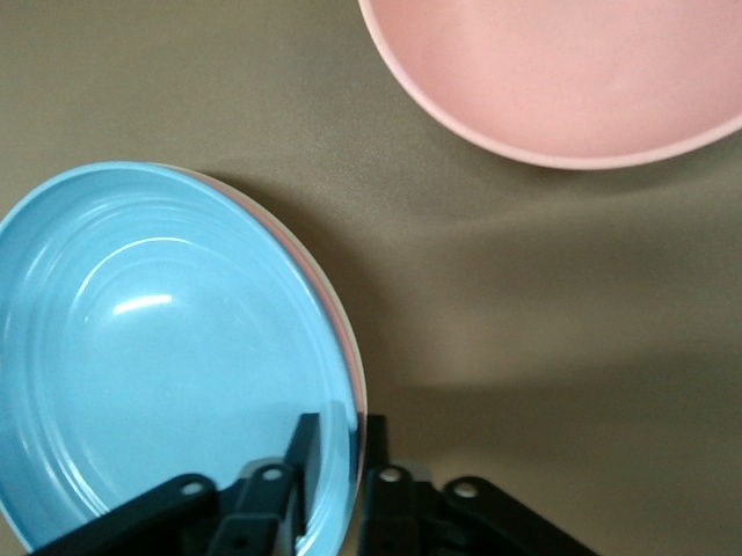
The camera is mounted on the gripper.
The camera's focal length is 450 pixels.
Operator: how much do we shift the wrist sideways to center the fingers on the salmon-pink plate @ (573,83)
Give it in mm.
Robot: That's 80mm right.
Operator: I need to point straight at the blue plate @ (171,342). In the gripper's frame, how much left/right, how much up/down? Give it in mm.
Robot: You'd move 79mm left and 28mm up.
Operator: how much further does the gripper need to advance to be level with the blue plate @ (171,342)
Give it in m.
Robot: 0.040m from the fingertips.
